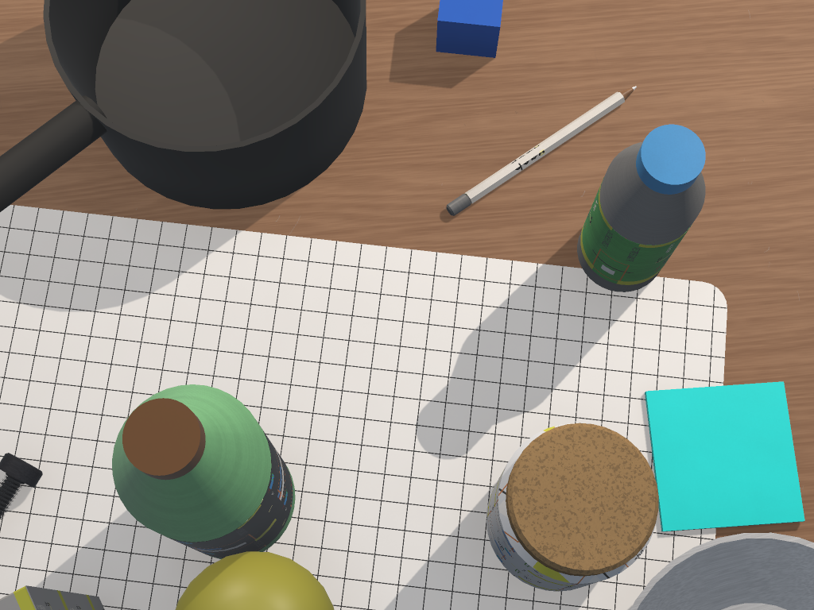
Taking depth into account, pixel <779, 202> and pixel <82, 48> are 41.3 cm apart.
As the crow flies, the bottle at <203, 472> to the jar at <572, 507> is 17.1 cm.
With the jar at <572, 507> set to zero depth, the pencil at <537, 152> sits at 16.4 cm.
